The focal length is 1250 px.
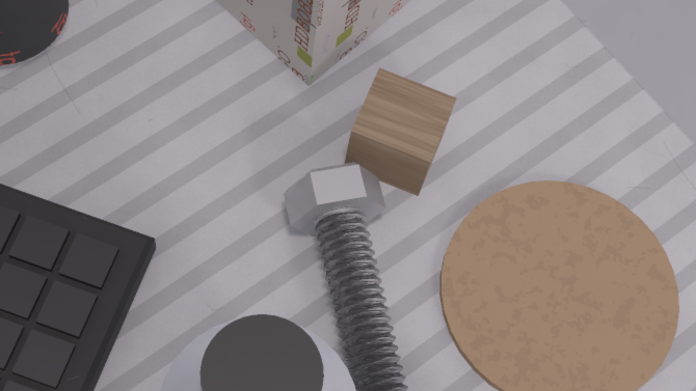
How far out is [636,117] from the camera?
0.501m

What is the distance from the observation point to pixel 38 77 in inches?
19.08

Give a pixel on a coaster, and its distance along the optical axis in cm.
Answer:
(559, 296), 46.4 cm

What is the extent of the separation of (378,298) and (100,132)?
12.8 cm

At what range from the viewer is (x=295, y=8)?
0.453 metres

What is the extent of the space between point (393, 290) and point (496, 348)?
4.3 centimetres

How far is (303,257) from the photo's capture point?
1.525 ft

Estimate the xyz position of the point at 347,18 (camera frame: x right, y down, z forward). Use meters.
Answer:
(0.000, -0.067, 0.469)

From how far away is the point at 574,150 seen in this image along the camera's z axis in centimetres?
49.2

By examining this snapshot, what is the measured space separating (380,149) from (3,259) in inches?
5.53

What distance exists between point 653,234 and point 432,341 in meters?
0.096

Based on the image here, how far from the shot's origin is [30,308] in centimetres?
43.1

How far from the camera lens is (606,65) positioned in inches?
20.04

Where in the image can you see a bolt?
[355,290]

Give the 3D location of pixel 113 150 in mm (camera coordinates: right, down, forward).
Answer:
(-90, -17, 475)

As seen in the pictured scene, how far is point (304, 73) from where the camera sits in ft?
1.596

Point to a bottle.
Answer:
(258, 386)

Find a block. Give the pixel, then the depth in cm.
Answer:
[399, 131], 45.4 cm
